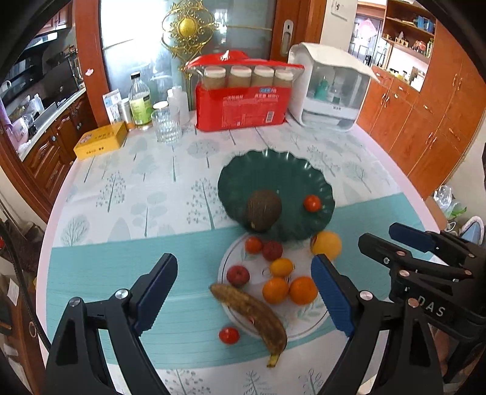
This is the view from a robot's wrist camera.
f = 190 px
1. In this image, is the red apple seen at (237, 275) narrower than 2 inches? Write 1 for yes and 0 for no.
1
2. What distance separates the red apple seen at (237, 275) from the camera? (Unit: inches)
10 inches
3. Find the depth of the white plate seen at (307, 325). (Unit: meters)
0.24 meters
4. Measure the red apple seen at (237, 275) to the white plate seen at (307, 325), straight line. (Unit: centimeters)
14 centimeters
